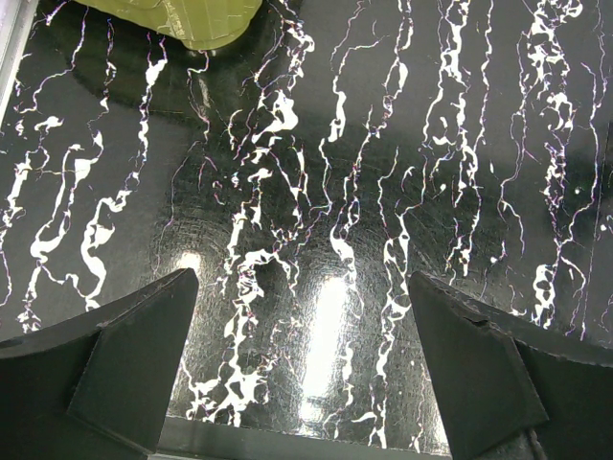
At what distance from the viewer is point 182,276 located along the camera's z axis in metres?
0.14

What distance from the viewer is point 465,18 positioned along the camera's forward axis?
15.58 inches

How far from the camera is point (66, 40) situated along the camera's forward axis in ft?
1.10

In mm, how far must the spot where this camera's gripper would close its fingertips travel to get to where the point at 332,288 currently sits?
206

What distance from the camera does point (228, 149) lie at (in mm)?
348

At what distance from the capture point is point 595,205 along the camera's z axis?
0.40m

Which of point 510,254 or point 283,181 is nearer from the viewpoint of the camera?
point 283,181

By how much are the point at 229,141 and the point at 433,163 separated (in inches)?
7.98

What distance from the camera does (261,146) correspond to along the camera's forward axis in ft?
1.16

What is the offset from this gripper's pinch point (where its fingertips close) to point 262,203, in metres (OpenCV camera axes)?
(-0.040, -0.047, 0.199)

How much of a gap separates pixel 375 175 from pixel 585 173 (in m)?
0.24

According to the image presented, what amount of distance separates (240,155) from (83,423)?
29.6 centimetres

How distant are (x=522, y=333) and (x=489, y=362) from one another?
0.034ft

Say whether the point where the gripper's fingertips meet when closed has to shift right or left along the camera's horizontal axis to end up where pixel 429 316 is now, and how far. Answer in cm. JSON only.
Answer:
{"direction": "right", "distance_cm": 4.5}

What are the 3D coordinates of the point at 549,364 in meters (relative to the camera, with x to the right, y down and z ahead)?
(0.044, 0.024, 0.067)

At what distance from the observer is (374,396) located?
1.145 ft

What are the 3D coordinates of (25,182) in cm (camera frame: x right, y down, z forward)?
(-24.5, -4.4, 32.0)

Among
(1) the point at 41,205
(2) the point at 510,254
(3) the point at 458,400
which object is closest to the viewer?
(3) the point at 458,400

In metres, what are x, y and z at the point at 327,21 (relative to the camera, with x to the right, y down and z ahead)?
(0.019, -0.213, 0.373)

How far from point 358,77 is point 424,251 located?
0.19 metres

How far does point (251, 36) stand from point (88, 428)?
1.199 ft

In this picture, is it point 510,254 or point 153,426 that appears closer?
point 153,426

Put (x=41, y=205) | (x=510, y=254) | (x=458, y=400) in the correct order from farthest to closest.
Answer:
(x=510, y=254)
(x=41, y=205)
(x=458, y=400)

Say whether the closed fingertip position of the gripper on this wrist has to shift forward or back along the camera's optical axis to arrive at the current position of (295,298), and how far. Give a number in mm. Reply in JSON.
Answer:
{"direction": "forward", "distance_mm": 196}

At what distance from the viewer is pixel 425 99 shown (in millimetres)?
381

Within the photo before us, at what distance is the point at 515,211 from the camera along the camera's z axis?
15.18 inches
